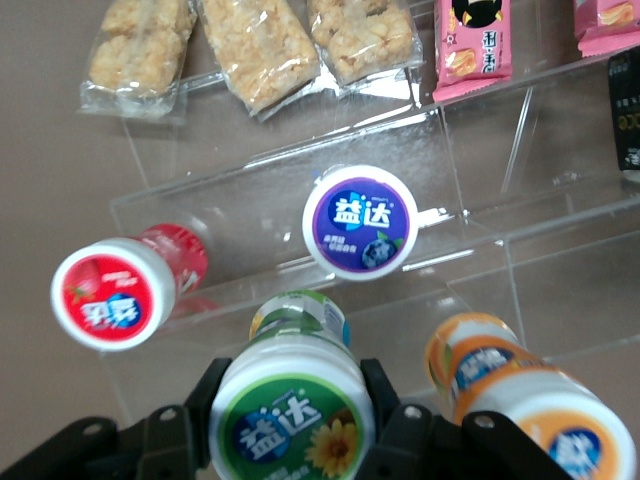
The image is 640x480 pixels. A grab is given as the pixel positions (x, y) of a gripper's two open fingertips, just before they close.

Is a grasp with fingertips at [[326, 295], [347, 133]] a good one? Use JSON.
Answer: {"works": true}

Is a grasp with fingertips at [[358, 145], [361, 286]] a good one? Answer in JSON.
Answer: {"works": true}

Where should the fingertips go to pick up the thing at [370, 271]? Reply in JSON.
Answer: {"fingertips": [[295, 254], [419, 180]]}

